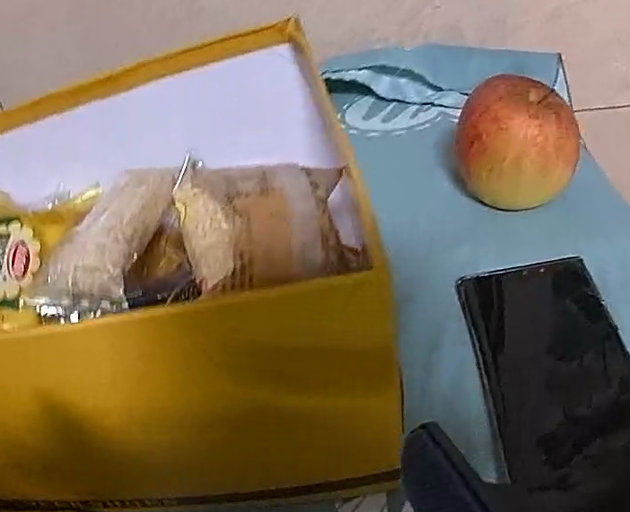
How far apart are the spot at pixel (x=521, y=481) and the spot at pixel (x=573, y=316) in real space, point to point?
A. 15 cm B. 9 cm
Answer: B
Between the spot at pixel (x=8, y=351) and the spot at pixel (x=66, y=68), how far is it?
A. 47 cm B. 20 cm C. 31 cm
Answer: A
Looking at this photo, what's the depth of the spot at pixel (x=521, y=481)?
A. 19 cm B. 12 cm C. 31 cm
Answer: A
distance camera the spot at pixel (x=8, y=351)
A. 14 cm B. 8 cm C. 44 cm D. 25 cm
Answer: A
